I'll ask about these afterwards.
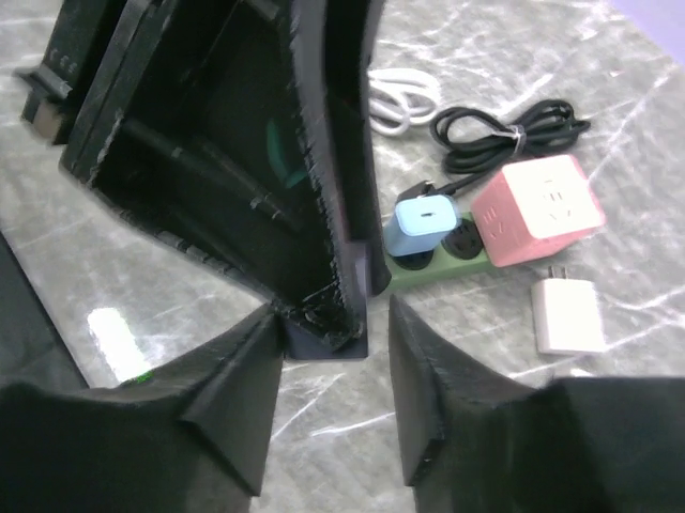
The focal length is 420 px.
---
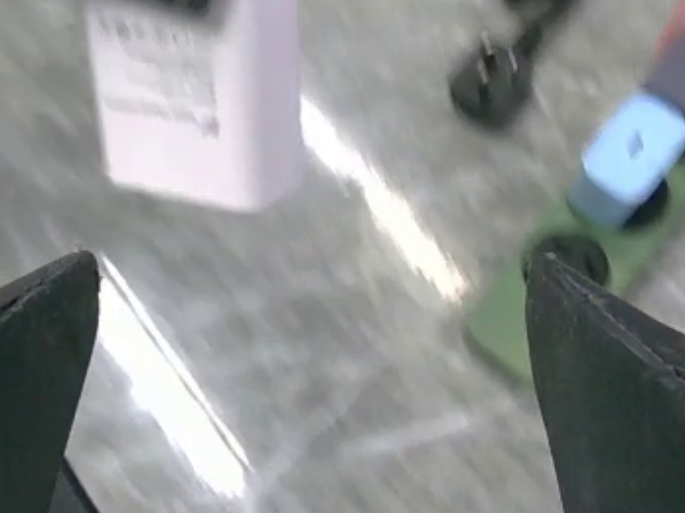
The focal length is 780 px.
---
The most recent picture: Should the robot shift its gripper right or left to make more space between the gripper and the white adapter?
right
